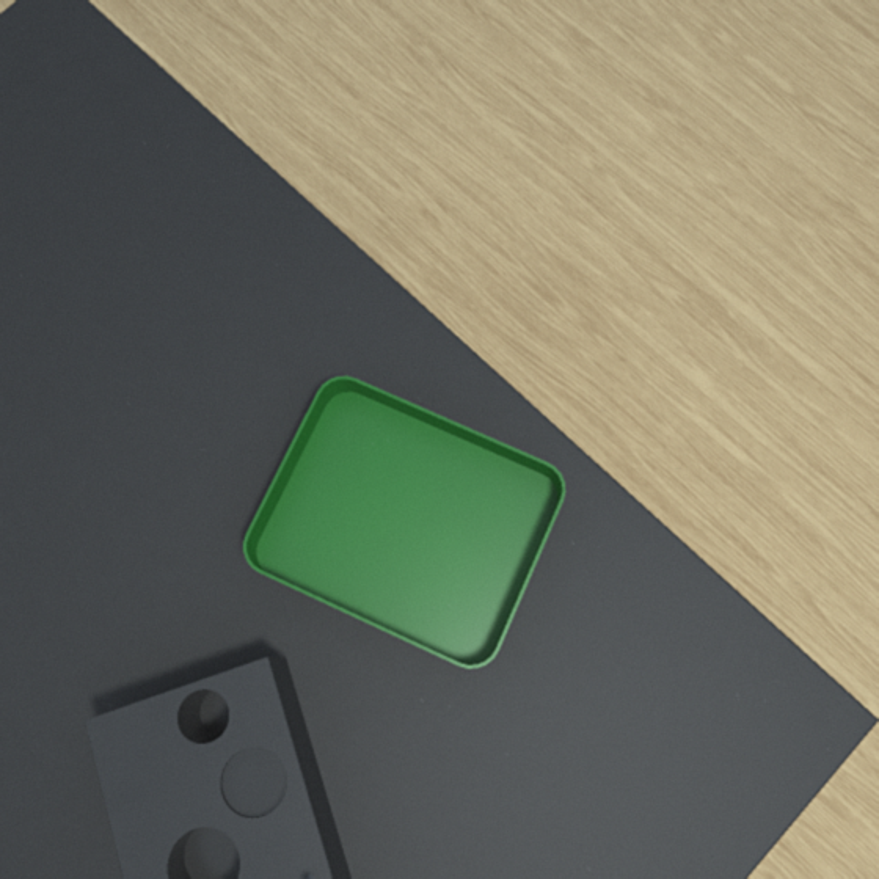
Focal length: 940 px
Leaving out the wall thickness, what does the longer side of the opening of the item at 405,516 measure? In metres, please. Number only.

0.185

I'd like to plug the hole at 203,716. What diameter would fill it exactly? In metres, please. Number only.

0.033

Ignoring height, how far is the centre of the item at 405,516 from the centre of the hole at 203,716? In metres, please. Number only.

0.180

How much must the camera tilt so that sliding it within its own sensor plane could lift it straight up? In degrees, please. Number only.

77

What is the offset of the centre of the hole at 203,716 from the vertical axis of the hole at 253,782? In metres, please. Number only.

0.051

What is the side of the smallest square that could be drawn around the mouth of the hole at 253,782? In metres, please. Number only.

0.042

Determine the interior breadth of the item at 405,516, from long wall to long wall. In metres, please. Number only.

0.147

